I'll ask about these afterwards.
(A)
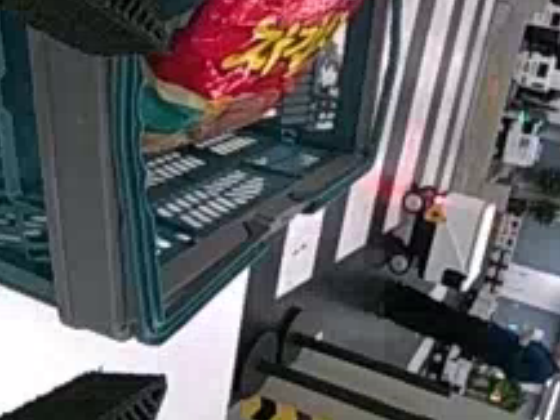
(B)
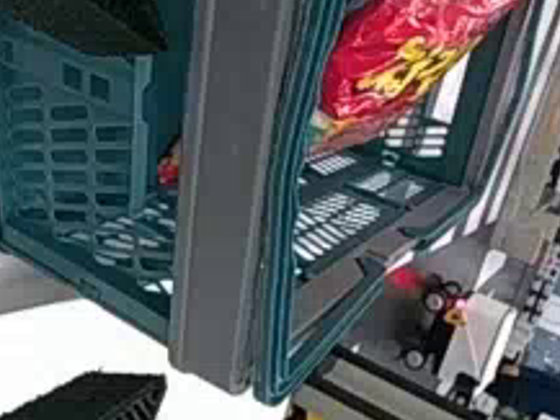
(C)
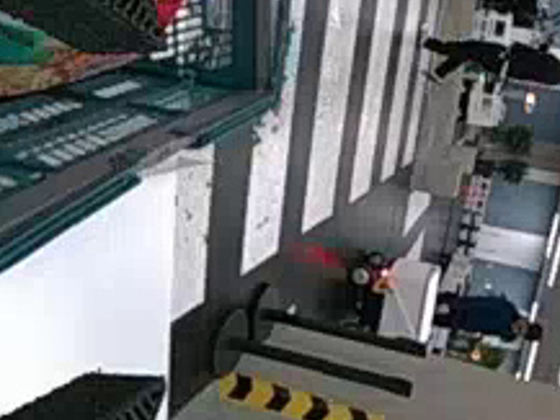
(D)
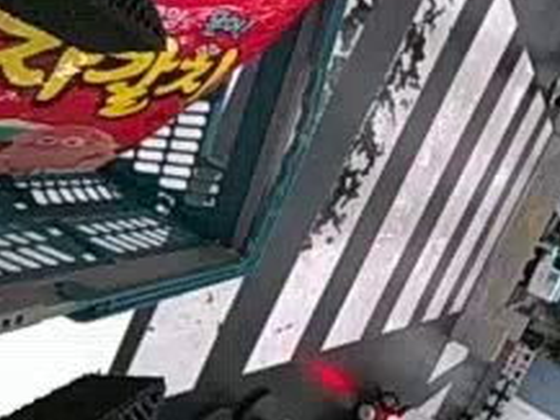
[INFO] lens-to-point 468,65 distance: 2.95 m
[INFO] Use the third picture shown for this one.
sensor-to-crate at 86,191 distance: 0.29 m
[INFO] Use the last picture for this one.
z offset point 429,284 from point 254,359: 1.90 m
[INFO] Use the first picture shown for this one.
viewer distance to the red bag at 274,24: 0.33 m
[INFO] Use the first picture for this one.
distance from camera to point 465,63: 5.20 m
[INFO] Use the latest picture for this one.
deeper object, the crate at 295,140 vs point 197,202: Point 197,202
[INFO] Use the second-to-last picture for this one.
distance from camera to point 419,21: 5.09 m
